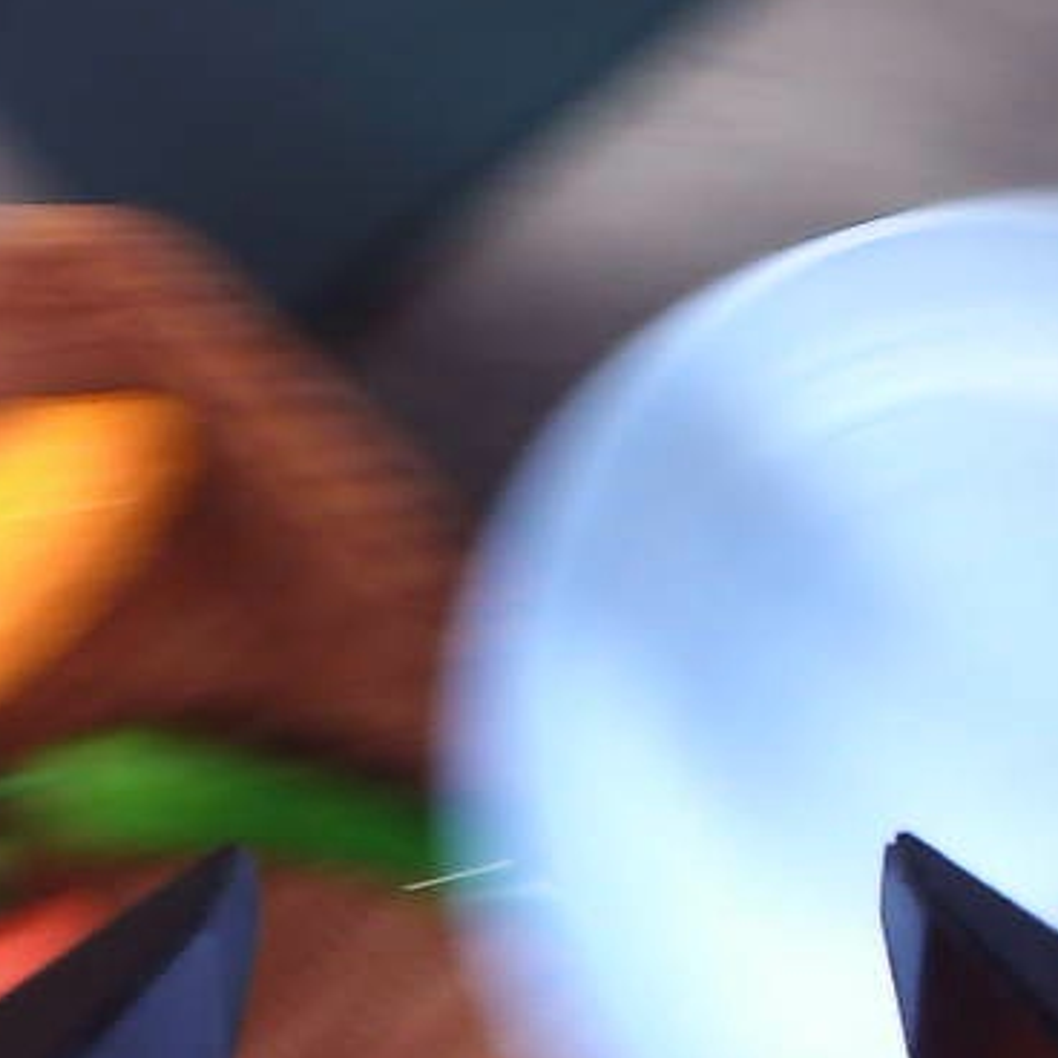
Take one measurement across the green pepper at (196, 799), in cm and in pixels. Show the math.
True span ~ 10.4 cm
Endpoints: (1, 784), (428, 817)
Span in pixels = sqrt((428 - 1)**2 + (817 - 784)**2) = 428 px
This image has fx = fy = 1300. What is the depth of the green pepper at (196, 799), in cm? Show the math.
Depth = focal length * true span / span in pixels = 1300 * 10.4 / 428 = 31.6 cm
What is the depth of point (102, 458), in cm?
31.5
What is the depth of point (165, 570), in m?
0.348
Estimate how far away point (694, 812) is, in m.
0.228
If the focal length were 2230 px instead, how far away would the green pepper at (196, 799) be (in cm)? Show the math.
Depth = focal length * true span / span in pixels = 2230 * 10.4 / 428 = 54.2 cm
